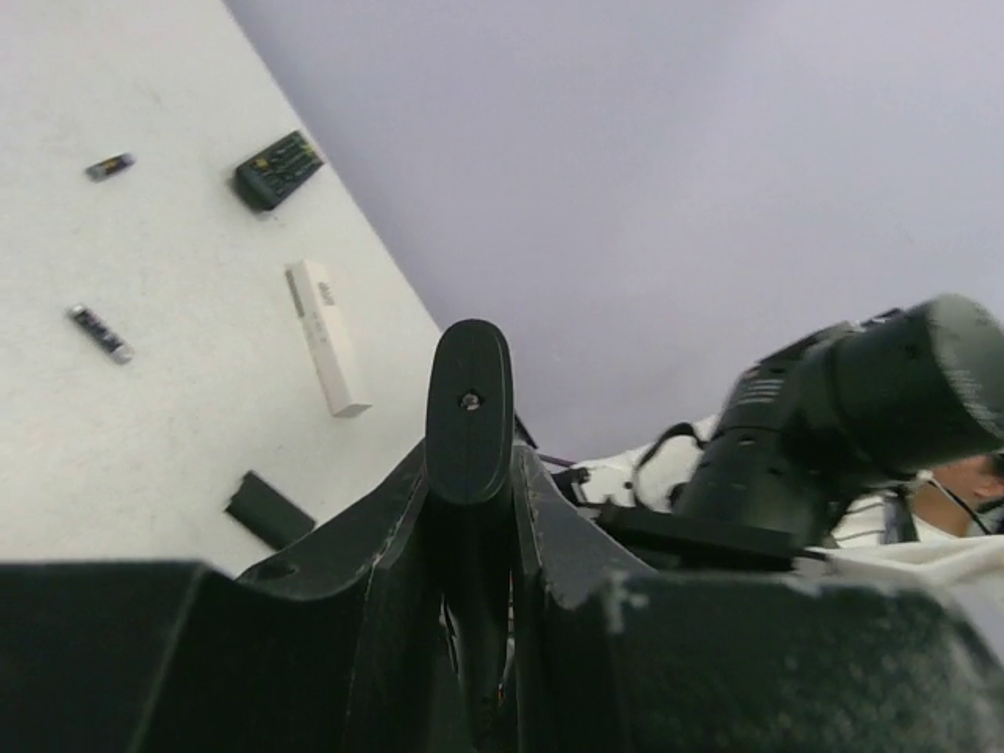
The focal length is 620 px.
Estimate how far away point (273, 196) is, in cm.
56.9
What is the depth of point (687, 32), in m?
0.67
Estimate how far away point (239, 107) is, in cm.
63.7
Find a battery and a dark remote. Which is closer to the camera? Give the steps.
Battery: at (82, 314), depth ≈ 37.0 cm
Dark remote: at (280, 168), depth ≈ 60.8 cm
Compare the depths: 37.0 < 60.8
Answer: battery
